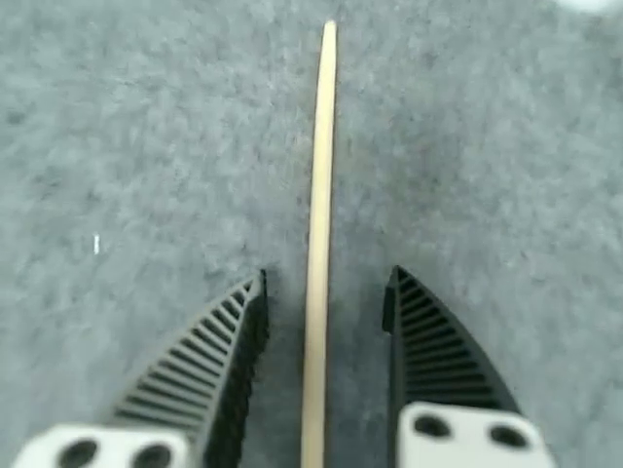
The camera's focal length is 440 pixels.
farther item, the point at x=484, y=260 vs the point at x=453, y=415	the point at x=484, y=260
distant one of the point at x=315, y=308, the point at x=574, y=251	the point at x=574, y=251
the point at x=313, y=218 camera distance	13.0cm
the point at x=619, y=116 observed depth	15.9cm
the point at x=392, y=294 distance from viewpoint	11.6cm
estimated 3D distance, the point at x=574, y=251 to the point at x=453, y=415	9.5cm
